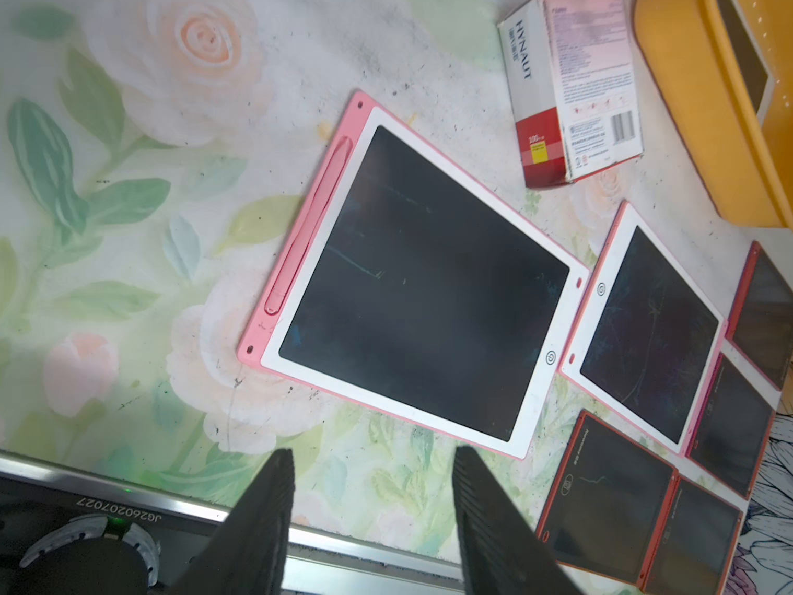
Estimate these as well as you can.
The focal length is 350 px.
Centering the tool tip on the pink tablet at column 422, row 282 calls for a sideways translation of 3.6 cm to the right.
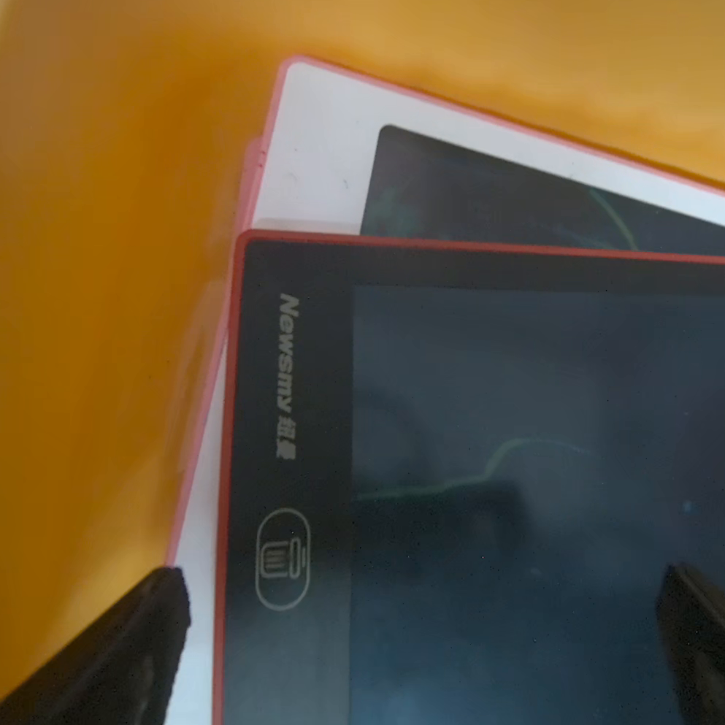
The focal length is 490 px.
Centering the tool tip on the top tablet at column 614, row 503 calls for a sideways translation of 5.3 cm to the right.
